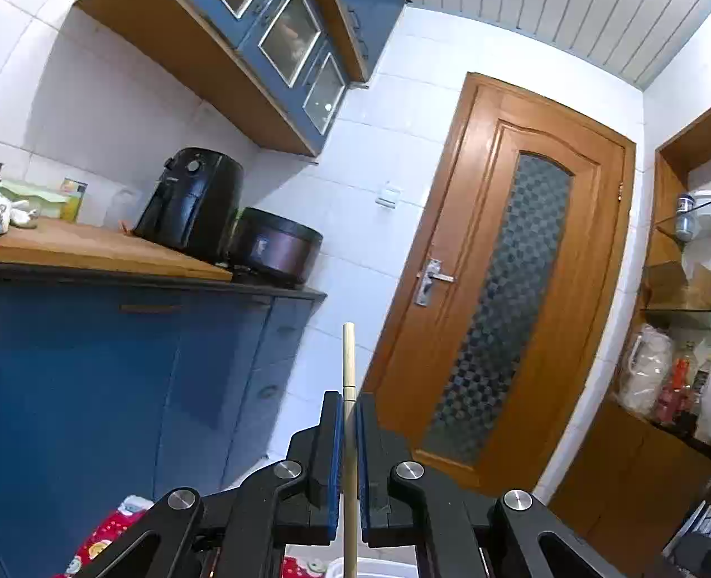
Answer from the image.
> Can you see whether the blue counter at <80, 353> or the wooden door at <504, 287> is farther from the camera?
the wooden door
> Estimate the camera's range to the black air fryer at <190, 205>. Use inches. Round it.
30 in
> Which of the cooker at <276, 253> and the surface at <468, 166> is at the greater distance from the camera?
the surface at <468, 166>
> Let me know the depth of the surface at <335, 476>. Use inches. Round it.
3 in
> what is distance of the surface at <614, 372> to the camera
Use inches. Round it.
40 in
